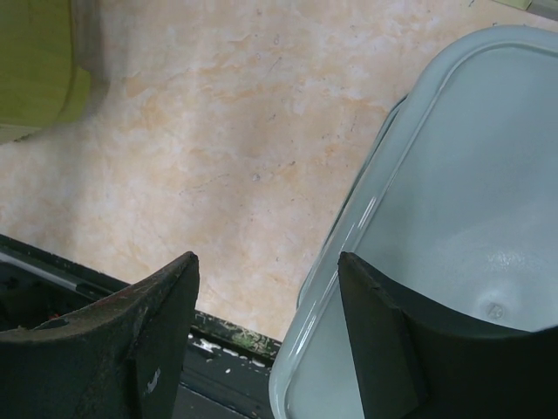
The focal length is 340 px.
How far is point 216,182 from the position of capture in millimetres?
383

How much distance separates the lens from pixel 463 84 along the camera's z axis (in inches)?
5.87

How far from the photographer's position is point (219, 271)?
385mm

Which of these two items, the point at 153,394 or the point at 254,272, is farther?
the point at 254,272

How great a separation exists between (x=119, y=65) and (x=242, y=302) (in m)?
0.330

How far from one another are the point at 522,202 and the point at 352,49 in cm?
24.6

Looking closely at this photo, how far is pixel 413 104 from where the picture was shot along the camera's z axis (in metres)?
0.157

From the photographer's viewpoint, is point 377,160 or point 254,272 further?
point 254,272

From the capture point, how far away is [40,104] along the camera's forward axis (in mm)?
345

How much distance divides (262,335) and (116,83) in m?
0.355

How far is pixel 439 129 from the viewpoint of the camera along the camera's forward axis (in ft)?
0.501

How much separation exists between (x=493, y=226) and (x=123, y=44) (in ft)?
1.484

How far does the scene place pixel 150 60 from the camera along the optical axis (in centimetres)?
40.9

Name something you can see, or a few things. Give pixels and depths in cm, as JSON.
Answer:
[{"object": "teal basket", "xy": [453, 200], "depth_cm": 15.2}]

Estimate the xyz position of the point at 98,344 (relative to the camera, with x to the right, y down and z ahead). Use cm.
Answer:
(-3.4, 2.5, 6.3)

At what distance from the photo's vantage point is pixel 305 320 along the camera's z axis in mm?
178

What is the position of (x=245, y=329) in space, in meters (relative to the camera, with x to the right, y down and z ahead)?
(-0.037, 0.130, 0.378)

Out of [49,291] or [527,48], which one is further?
[49,291]
